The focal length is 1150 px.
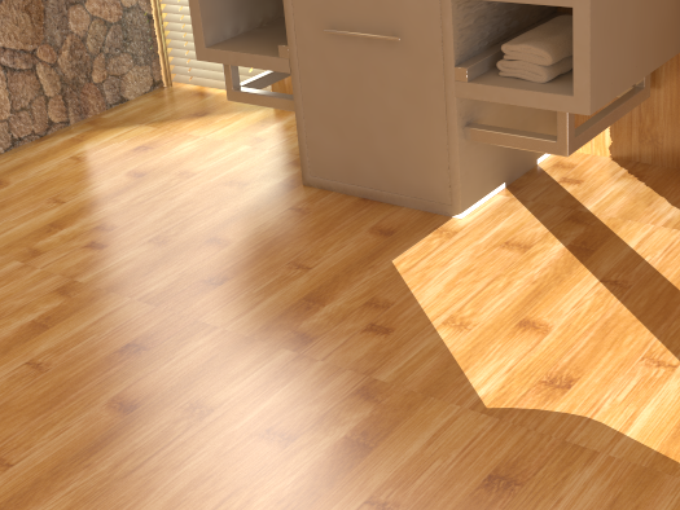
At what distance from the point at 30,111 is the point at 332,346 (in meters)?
1.62

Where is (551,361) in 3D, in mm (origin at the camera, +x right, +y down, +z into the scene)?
(386, 195, 2128)

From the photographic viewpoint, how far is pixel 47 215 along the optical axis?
296 cm

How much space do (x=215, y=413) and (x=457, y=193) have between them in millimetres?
909

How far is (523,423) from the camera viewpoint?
196 centimetres

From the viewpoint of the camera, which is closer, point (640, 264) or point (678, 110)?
point (640, 264)

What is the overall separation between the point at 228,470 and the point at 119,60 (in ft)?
6.85

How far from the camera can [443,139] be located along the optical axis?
2.66m

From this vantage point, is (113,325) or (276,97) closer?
(113,325)

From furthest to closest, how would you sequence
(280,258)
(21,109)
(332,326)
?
(21,109)
(280,258)
(332,326)

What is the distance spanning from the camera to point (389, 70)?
8.75 ft

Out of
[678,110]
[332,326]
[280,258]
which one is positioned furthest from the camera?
[678,110]

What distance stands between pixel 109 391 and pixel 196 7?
121 centimetres

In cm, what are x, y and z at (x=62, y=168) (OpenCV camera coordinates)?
(-79, -25, 326)

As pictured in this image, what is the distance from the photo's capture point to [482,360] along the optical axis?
2153 mm

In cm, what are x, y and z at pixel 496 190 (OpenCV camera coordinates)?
(38, -16, 283)

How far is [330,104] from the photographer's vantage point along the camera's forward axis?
2.82 m

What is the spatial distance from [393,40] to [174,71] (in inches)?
55.2

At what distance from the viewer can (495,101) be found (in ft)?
8.29

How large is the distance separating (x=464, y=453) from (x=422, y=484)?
103mm

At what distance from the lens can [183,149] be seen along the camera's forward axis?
3.32 meters

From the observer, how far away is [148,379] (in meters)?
2.19

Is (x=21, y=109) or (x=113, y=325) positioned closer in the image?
(x=113, y=325)
